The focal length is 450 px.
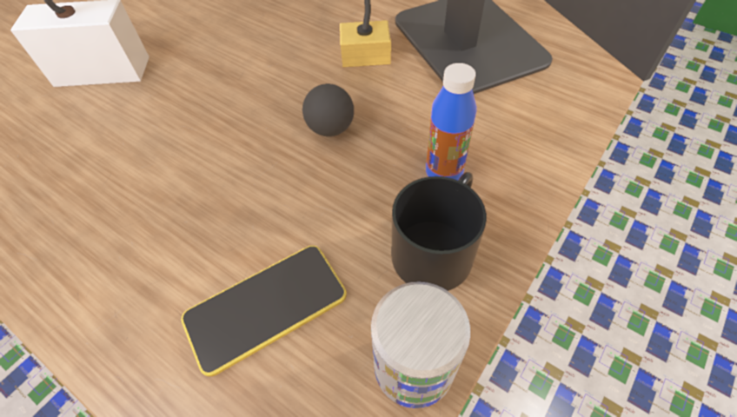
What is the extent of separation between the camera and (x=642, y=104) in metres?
1.860

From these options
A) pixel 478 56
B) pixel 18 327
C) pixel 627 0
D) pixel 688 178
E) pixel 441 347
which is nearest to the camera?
pixel 441 347

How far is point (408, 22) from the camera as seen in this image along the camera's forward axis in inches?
28.64

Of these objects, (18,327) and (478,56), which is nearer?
(18,327)

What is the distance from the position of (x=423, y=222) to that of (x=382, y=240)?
0.167 feet

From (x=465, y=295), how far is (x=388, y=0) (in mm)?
552

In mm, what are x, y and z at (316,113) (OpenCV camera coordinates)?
(-63, -116, 554)

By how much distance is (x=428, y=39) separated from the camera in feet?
2.296

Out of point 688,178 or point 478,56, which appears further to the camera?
point 688,178

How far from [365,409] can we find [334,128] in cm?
32.4

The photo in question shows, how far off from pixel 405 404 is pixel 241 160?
35.8cm

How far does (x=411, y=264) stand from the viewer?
1.434 feet

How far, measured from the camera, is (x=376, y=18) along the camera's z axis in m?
0.753

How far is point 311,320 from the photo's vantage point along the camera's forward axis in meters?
0.456

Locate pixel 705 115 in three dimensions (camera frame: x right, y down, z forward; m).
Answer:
(1.343, -0.369, 1.812)

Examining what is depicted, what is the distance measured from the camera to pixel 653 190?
1612 millimetres

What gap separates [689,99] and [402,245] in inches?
78.53

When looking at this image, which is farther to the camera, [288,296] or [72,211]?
[72,211]

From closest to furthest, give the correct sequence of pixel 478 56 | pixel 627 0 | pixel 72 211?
pixel 627 0 → pixel 72 211 → pixel 478 56

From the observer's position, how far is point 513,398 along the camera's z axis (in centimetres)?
123.4

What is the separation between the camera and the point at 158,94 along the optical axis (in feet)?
2.176

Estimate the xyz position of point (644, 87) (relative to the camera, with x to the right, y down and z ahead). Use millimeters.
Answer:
(1165, -512, 1919)

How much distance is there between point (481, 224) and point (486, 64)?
1.068 feet
